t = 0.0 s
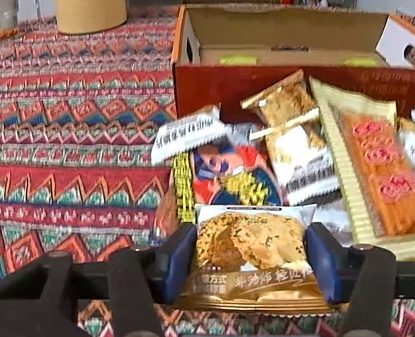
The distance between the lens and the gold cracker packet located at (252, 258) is 13.3 cm.
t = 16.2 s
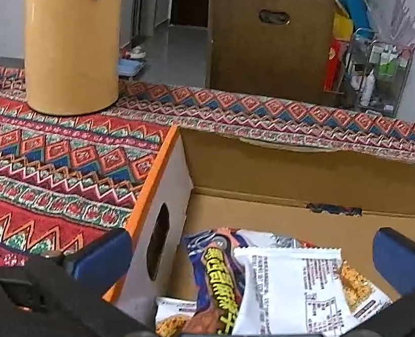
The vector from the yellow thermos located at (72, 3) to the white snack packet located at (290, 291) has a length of 40.9 cm.
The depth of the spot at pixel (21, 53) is 269.0 cm.
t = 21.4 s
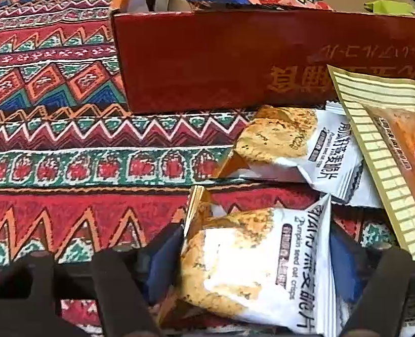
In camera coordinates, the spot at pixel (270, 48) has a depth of 20.2 cm.
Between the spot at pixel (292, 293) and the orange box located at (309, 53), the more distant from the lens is the orange box located at (309, 53).
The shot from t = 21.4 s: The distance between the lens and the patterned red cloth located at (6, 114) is 24.4 cm.
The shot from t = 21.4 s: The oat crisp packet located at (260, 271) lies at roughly 12.9 cm from the camera.
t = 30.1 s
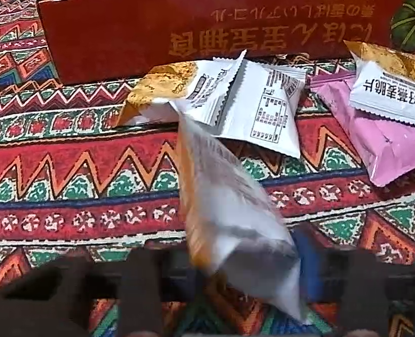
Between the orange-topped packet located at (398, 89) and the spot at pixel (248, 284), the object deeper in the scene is the orange-topped packet located at (398, 89).
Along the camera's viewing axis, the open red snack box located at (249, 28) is 24.9 cm out.
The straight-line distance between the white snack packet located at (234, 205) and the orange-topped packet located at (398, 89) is 13.4 cm.
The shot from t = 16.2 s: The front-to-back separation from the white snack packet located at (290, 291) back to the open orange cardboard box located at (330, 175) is 17.1 cm.
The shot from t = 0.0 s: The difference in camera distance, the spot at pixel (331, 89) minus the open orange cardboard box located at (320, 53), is -22.0 cm.
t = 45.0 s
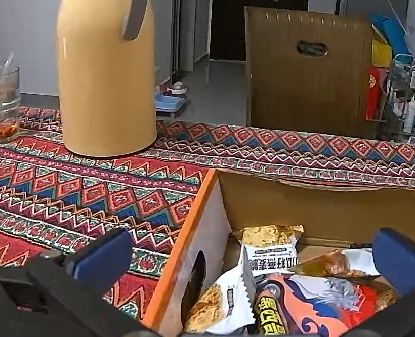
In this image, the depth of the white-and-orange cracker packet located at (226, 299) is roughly 19.8 cm.
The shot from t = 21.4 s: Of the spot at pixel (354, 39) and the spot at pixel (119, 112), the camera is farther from the spot at pixel (119, 112).
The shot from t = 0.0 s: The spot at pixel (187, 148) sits 28.8 cm from the camera.
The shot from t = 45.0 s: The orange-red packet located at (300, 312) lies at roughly 19.7 cm from the camera.
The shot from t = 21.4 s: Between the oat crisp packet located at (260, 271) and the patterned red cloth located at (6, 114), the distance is 21.4 cm.
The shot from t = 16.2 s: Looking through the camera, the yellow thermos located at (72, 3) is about 41.2 cm away.
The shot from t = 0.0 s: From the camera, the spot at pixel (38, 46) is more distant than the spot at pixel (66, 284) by 51.8 cm.
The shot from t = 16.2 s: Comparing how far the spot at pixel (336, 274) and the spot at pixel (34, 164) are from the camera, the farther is the spot at pixel (34, 164).
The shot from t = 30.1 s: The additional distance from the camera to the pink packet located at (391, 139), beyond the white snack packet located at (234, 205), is 6.1 cm.
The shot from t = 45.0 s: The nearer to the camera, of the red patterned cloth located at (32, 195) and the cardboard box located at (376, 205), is the cardboard box.
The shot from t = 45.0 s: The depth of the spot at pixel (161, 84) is 317.4 cm.
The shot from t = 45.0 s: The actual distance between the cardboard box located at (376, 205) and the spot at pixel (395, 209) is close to 2.0 cm.
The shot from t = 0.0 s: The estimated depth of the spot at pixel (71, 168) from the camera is 33.0 cm.
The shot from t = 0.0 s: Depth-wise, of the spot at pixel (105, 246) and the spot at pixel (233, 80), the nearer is the spot at pixel (105, 246).
